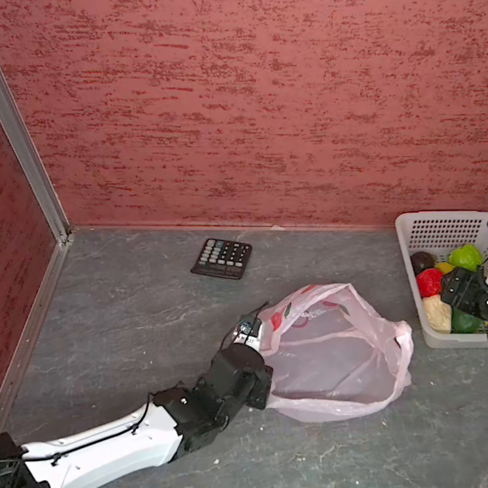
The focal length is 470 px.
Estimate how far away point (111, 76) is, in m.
0.95
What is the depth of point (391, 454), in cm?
87.7
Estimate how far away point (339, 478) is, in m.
0.85
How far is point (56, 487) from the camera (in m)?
0.45
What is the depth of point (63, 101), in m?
0.99
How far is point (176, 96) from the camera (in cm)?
98.1
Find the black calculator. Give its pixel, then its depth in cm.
(225, 258), 115.3 cm
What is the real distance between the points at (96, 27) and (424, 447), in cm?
98.4
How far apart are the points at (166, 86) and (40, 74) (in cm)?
24.9
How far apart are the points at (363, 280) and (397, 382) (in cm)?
40.5
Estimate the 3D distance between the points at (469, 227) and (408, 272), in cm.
25.4
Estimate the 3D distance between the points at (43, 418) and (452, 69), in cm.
105.4
